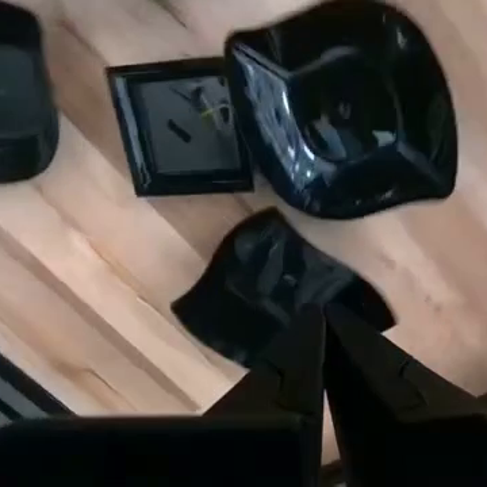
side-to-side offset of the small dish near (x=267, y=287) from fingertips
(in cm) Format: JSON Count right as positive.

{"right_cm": -2.0}

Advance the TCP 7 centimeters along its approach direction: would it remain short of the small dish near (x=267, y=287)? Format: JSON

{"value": true}

